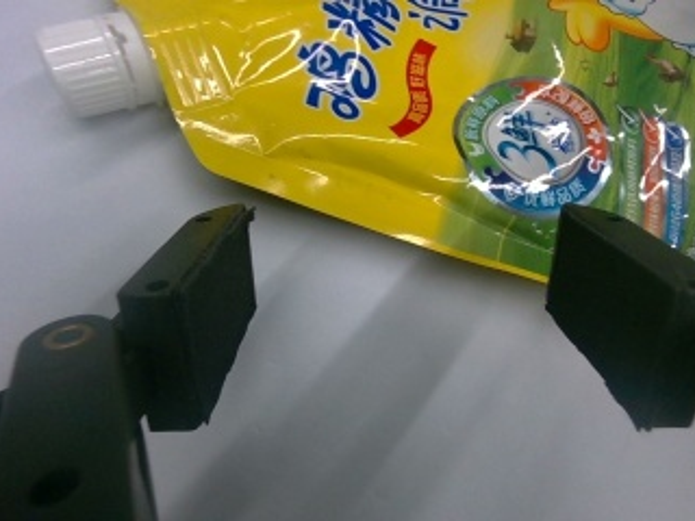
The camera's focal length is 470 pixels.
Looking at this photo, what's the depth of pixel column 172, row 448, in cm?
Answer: 10.2 centimetres.
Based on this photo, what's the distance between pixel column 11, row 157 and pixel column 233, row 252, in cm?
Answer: 6.7 centimetres.
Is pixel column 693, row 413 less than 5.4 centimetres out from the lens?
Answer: No.
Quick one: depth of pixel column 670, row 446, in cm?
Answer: 12.3 centimetres.
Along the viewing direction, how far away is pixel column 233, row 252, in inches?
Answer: 3.5 inches.
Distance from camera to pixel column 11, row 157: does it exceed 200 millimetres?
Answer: No.
